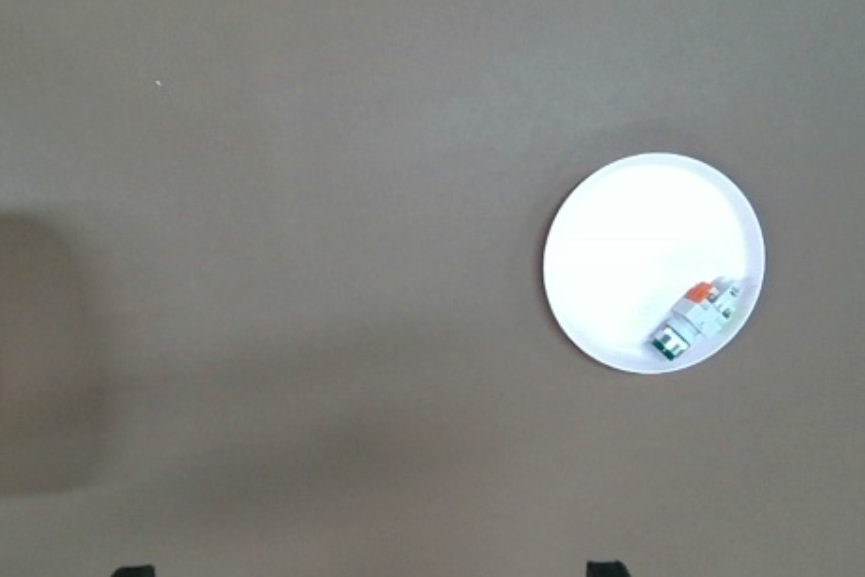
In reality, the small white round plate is 18.5 centimetres wide.
